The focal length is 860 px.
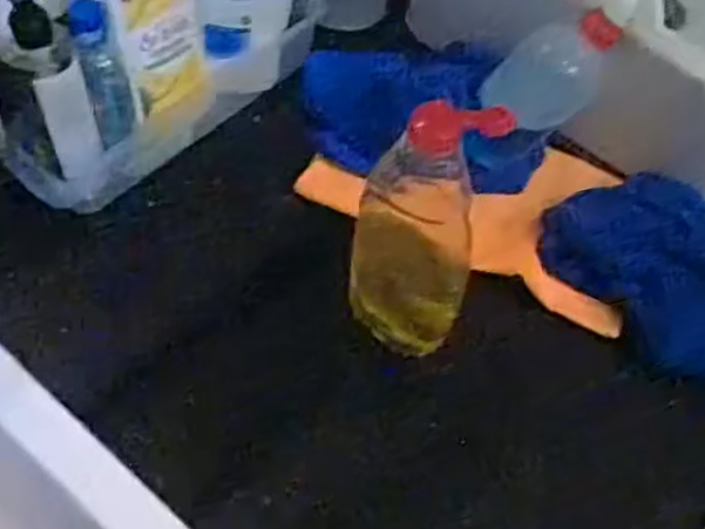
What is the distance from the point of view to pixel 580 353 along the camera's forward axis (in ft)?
2.207

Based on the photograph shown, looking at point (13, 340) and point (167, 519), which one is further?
point (13, 340)

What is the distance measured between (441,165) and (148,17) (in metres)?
0.267

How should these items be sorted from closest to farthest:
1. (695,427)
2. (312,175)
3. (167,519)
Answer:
(167,519) < (695,427) < (312,175)

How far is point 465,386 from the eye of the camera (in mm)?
713

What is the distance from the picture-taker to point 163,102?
0.704m

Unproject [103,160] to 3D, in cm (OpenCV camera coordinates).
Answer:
(-19.6, -8.2, 68.4)

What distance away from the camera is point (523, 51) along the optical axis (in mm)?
684

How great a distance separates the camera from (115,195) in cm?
71.8

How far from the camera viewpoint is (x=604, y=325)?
0.657 m

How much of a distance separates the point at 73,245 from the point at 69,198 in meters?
0.043

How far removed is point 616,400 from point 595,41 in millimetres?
274

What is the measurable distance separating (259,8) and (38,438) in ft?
1.375

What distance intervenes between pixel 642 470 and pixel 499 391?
0.408 ft

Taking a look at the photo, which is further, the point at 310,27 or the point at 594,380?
the point at 310,27

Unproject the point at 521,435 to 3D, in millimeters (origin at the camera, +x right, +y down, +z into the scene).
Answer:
(138, 140, 703)

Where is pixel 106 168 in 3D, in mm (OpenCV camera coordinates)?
(-197, -77, 692)

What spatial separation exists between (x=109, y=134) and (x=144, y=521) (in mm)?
347

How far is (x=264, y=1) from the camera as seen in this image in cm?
71.6

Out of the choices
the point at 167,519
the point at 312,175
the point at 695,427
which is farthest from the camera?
the point at 312,175

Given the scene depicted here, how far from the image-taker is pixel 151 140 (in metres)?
0.719

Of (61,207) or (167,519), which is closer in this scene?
(167,519)

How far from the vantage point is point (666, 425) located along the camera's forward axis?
0.656 metres
